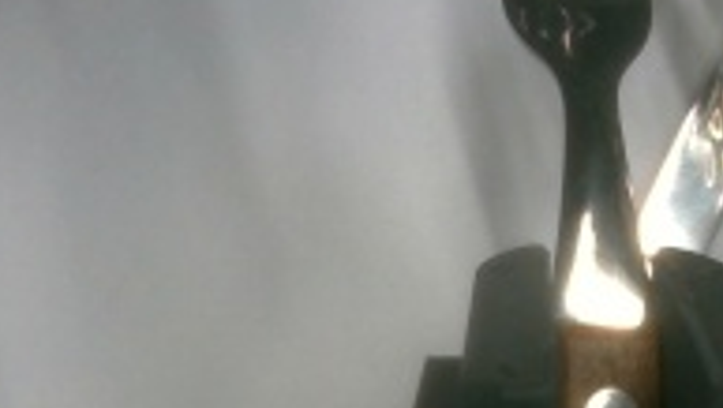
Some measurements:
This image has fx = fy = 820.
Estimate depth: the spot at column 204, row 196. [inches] 6.6 in
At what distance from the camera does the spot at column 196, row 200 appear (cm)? 16.9 cm
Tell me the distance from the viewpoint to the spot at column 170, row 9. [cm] 18.6 cm
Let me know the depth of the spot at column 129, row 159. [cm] 17.5 cm
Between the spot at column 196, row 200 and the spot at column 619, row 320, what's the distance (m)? 0.104 m
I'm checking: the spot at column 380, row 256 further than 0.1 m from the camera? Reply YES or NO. YES
